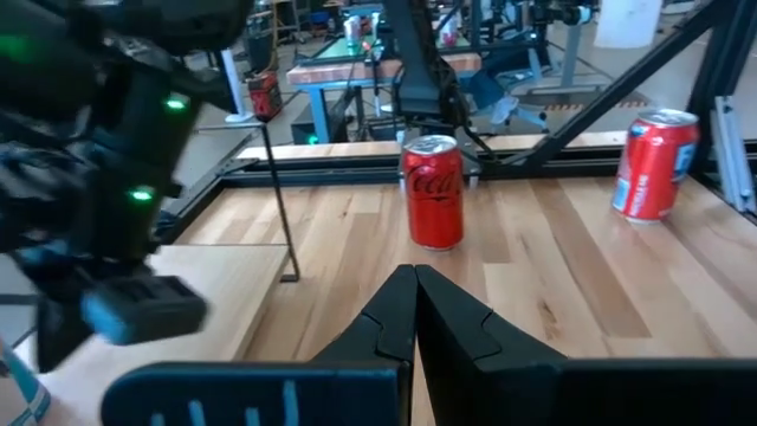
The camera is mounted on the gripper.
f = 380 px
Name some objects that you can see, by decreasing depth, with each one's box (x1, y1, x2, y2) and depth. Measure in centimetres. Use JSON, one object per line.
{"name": "wooden workbench", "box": [287, 38, 481, 143], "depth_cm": 159.8}
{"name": "wooden board", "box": [286, 53, 481, 85], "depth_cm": 152.0}
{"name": "wooden board", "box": [238, 131, 626, 159], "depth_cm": 68.3}
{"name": "wooden workbench", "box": [180, 179, 757, 360], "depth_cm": 42.4}
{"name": "red soda can", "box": [613, 109, 700, 222], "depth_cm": 41.6}

